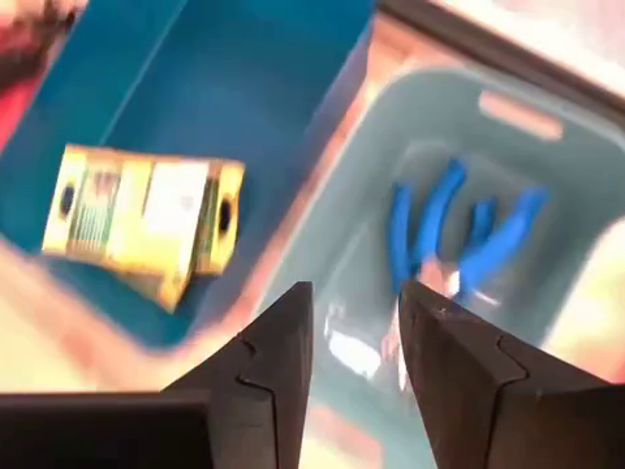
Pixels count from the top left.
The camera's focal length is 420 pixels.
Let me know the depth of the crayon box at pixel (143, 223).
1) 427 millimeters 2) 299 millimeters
2

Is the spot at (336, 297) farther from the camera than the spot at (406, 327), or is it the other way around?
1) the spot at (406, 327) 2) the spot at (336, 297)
2

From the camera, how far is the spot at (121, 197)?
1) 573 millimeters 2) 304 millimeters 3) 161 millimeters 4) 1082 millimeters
2

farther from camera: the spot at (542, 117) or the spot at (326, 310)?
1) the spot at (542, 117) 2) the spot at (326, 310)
2

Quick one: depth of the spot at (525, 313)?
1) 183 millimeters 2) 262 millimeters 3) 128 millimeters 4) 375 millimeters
2

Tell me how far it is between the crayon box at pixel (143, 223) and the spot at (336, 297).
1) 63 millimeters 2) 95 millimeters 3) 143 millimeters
3

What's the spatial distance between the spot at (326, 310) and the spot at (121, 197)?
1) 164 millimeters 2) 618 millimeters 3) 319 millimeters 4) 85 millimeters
1

